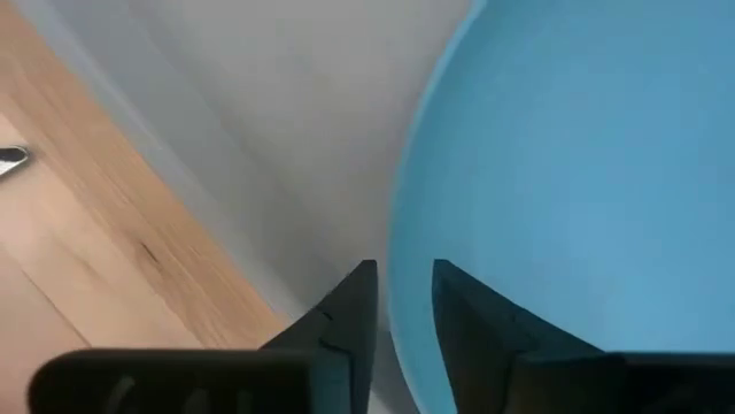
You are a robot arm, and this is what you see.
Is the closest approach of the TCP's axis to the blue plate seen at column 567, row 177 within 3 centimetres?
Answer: no
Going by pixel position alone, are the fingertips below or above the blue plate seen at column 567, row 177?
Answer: below
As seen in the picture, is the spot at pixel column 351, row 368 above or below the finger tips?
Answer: below
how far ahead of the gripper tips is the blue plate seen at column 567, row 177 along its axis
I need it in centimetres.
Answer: about 2.4 centimetres
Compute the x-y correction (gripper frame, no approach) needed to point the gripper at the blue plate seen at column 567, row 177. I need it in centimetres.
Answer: 5.7 centimetres right, 2.2 centimetres up
